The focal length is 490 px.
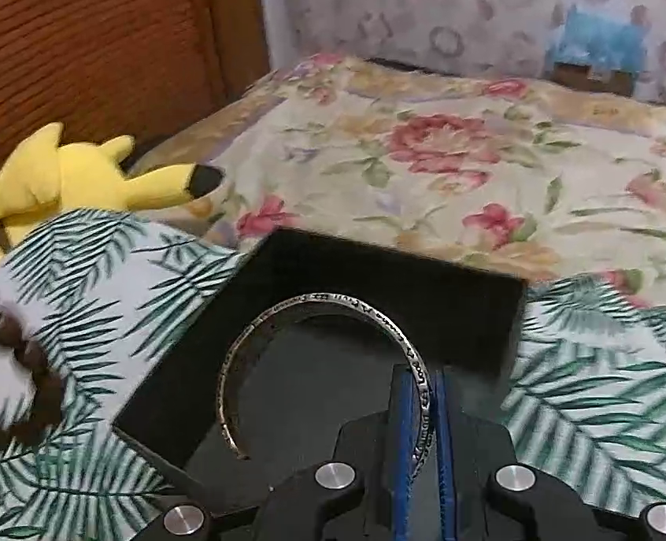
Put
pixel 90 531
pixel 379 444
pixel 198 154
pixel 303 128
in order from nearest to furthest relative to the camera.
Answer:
pixel 379 444, pixel 90 531, pixel 198 154, pixel 303 128

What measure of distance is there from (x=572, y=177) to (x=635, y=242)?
0.716 feet

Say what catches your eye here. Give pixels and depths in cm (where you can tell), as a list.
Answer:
- black box (379, 282): 22.4 cm
- silver bangle (315, 352)

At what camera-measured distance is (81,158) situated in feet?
2.191

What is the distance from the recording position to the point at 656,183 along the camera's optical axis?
788 mm

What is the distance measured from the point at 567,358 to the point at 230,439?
168 mm

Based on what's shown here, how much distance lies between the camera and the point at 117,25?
0.949 m

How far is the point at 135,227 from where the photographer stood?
0.372m

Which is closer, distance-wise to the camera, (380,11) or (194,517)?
(194,517)

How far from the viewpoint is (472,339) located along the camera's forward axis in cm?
21.3

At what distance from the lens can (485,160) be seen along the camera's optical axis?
0.923 metres

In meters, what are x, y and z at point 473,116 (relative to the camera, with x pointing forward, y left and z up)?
(1.074, -0.324, 0.368)

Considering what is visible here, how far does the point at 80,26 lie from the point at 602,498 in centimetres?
115.6

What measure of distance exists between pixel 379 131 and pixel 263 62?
1.416 m

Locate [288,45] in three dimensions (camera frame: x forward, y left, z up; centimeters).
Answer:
(221.0, 25.4, 109.7)

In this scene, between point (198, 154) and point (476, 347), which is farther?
point (198, 154)

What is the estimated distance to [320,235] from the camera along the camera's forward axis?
22.8cm

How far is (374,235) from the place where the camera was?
0.764 metres
